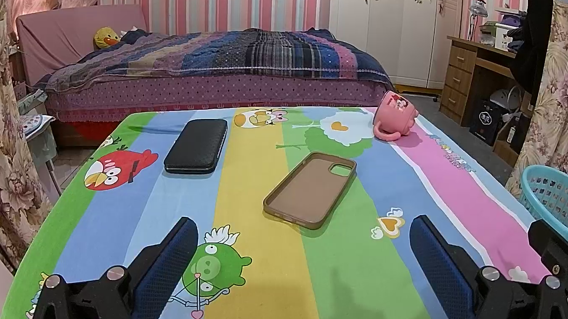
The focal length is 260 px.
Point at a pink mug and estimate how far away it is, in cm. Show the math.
Position in the image: (396, 122)
Edges: (375, 109), (411, 129)
Size in pixels = sqrt((411 - 375)^2 + (129 - 109)^2) = 41 px
True size: about 7.8 cm
Depth = focal length * true size / size in pixels = 260 * 7.8 / 41 = 49.5 cm
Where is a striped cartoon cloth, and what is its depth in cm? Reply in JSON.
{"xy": [259, 299], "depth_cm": 19.4}
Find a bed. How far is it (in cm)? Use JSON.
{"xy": [217, 64], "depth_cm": 112.4}
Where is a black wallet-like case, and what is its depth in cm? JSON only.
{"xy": [195, 152], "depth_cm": 37.2}
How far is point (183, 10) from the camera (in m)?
2.59
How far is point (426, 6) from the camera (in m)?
2.27
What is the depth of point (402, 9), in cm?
227.8
